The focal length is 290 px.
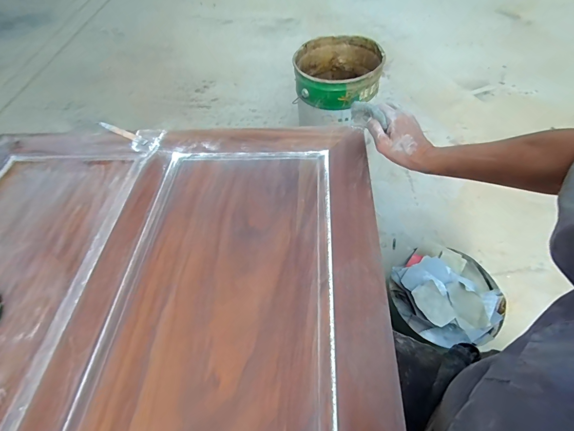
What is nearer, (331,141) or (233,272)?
(233,272)

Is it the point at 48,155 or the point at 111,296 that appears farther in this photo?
the point at 48,155

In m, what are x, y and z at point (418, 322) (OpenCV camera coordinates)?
(0.330, 0.269, 0.730)

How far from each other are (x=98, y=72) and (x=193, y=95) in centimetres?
63.6

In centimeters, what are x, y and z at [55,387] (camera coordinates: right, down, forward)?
(-30.9, 23.0, 38.9)

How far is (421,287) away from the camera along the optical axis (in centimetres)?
73.8

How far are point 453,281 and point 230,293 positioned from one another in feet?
1.970

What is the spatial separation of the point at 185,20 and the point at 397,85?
1610 mm

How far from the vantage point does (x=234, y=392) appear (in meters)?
0.368

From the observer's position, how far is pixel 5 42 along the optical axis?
1781mm

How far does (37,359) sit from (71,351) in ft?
0.147

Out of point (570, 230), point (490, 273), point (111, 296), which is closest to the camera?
point (570, 230)

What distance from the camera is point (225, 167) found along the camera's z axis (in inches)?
23.32

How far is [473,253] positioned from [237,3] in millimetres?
2265

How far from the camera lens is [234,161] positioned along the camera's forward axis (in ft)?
1.977

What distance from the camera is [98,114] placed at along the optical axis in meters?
1.433

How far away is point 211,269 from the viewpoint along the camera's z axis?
1.514 ft

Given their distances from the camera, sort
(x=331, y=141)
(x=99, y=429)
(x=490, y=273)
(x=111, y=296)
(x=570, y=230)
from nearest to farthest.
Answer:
(x=570, y=230) → (x=99, y=429) → (x=111, y=296) → (x=331, y=141) → (x=490, y=273)

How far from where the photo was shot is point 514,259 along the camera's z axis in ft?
2.740

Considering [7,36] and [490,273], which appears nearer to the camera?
[490,273]

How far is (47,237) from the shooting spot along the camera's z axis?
523 millimetres

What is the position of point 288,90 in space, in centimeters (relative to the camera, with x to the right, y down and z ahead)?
(0.8, -60.3, 140.7)

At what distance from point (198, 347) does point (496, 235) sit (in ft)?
2.949
